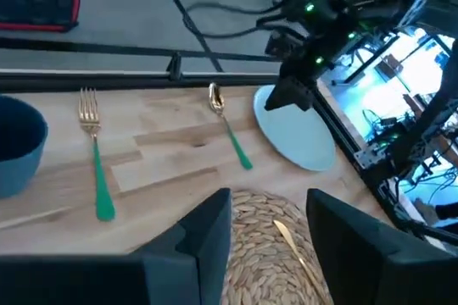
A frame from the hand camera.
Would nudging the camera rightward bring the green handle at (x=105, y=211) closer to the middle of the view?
no
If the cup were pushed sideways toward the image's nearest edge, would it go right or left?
left
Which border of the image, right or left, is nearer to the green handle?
left
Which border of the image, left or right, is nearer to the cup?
left
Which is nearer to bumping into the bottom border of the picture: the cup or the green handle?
the green handle
